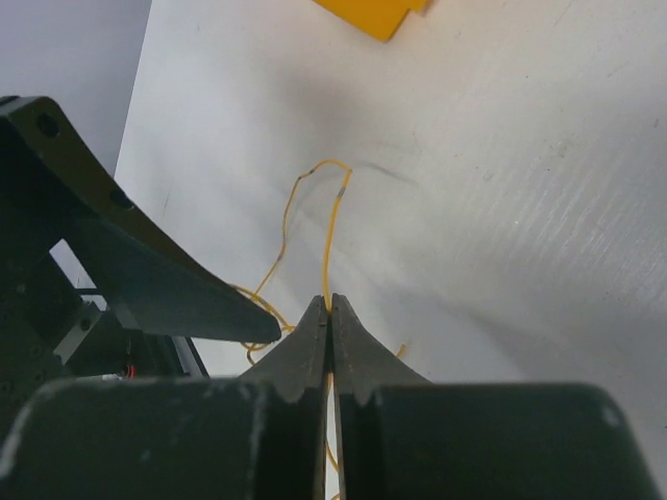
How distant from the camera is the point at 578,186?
0.12 metres

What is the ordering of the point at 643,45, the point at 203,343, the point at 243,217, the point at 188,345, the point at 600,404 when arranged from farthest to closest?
the point at 188,345, the point at 203,343, the point at 243,217, the point at 643,45, the point at 600,404

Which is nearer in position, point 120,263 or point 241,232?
point 120,263

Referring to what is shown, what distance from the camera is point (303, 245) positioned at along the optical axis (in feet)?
0.73

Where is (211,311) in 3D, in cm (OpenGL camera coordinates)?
(-5.0, -2.3, -16.5)

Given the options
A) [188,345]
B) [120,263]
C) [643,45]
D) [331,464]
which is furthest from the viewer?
[188,345]

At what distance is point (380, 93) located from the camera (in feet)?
0.61

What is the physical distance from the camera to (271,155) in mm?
253

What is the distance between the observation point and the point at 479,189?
0.15 meters

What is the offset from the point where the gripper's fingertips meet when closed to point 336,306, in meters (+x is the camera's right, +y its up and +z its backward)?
(0.002, 0.001, 0.020)

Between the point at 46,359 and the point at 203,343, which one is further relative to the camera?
the point at 203,343

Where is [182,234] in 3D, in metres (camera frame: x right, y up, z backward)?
(-0.133, 0.018, -0.354)

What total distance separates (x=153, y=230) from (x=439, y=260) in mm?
110

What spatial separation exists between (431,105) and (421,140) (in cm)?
1.4

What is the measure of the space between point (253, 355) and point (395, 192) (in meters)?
0.14

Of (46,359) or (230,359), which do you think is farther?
(230,359)

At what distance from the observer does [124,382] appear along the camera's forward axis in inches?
1.34

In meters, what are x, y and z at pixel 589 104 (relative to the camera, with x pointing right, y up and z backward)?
(0.077, 0.046, -0.122)

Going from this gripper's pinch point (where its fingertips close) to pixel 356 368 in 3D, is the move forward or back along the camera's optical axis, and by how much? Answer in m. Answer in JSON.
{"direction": "back", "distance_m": 0.068}

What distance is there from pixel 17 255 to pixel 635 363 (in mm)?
192

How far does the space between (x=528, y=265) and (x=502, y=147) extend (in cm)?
4.2

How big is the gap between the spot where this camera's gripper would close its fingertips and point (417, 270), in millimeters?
41

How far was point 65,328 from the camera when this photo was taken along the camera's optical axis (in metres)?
0.17

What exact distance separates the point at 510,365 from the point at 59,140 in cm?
16.9

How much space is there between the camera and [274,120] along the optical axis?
0.829 ft

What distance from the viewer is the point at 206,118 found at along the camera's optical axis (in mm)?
331

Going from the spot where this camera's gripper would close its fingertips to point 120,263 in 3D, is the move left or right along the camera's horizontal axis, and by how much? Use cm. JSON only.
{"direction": "left", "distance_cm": 8.1}
